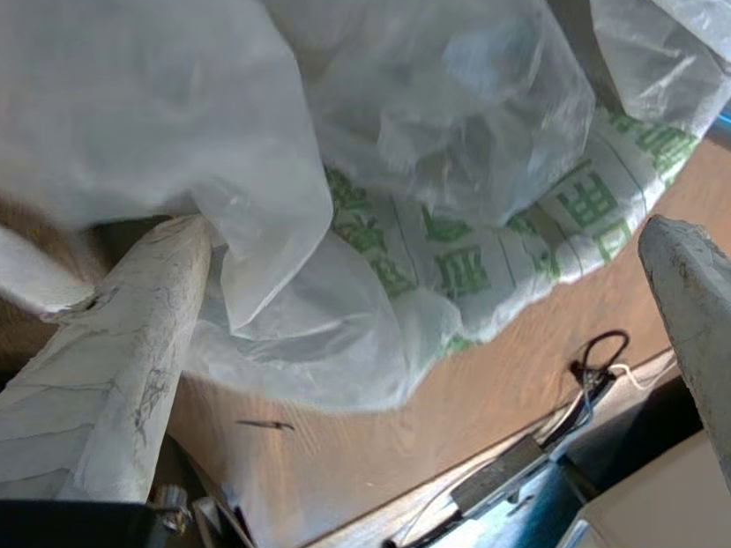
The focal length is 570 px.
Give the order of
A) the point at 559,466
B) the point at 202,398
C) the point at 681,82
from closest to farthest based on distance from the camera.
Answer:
the point at 681,82 → the point at 202,398 → the point at 559,466

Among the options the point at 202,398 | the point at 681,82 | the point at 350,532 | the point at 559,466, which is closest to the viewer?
the point at 681,82

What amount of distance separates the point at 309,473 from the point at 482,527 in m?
0.64

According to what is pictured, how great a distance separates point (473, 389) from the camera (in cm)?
96.0

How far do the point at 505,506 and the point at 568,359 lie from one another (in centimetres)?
47.0

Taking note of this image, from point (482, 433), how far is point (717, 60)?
1013 mm

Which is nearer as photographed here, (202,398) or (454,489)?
(202,398)

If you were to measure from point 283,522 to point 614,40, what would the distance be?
0.92 meters

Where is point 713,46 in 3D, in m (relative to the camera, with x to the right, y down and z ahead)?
(0.102, -0.066, 0.161)

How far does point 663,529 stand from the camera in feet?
3.98

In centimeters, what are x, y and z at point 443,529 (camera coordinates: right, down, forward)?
(17.5, 57.2, 127.7)

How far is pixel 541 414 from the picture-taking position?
1.18 m

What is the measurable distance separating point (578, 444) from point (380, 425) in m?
0.72

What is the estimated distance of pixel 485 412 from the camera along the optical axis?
1044 millimetres

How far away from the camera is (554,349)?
1009mm

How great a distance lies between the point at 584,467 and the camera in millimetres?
1452

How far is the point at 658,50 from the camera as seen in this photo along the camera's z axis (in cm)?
16.7

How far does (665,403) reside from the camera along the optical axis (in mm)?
1518

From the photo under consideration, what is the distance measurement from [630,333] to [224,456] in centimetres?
82.2

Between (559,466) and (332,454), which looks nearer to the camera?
(332,454)

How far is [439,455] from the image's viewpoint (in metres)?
1.06

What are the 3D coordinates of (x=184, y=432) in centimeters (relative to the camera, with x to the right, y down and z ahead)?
(-20.7, 18.2, 66.6)
